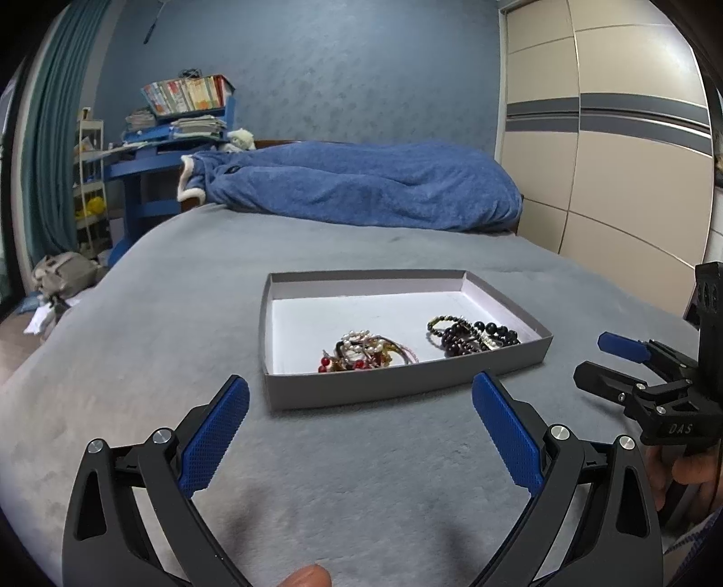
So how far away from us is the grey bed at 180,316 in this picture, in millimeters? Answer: 283
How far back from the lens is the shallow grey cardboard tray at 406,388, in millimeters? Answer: 209
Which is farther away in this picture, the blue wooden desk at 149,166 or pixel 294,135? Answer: pixel 294,135
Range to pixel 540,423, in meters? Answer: 0.068
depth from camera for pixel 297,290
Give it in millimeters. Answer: 349
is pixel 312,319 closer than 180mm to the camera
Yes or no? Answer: No.
